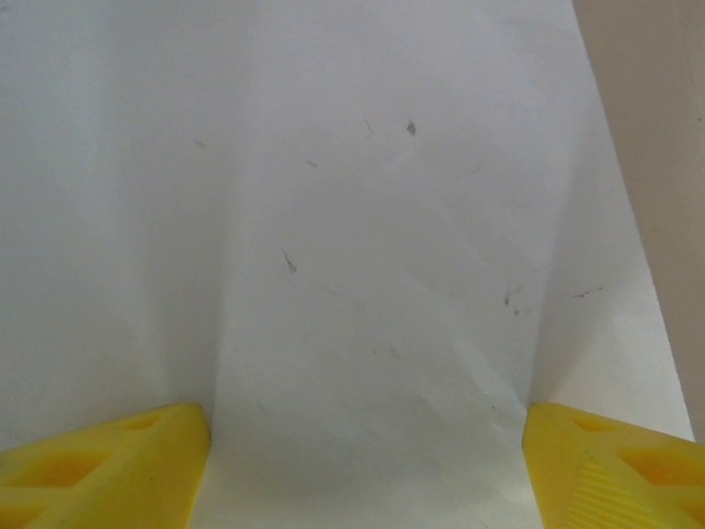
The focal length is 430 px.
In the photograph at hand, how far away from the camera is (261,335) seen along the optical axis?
9.2cm

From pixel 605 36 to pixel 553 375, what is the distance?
74 mm

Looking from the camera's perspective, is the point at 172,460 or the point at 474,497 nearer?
the point at 172,460

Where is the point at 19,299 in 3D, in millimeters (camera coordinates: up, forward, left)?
(-7, 88, 70)

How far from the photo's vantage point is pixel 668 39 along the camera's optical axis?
3.60 inches

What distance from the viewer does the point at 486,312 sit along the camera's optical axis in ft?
0.311

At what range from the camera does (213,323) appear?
0.299ft

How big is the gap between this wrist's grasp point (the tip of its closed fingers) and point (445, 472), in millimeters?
23

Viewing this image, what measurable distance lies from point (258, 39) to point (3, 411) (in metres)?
0.094

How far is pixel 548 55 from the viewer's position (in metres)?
0.090

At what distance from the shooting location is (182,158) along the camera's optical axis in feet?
0.286

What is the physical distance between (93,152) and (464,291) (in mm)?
82

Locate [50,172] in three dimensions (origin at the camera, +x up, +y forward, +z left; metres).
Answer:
(0.019, 0.086, 0.062)

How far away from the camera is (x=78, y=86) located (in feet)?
0.278

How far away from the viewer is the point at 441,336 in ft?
0.311

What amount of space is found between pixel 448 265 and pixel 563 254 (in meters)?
0.026

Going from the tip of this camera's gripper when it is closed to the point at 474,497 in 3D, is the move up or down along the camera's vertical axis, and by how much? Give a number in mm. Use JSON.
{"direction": "down", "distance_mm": 19}

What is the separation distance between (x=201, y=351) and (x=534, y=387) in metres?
0.074

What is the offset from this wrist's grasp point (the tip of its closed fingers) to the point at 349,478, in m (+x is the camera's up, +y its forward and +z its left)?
(-0.013, 0.004, 0.003)

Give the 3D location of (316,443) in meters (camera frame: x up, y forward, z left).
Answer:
(-0.039, 0.095, 0.009)

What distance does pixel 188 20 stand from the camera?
85 mm

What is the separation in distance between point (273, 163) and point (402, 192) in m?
0.027

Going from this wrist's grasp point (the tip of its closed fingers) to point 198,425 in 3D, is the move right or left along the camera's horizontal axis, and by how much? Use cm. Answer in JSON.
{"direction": "left", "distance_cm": 3.5}
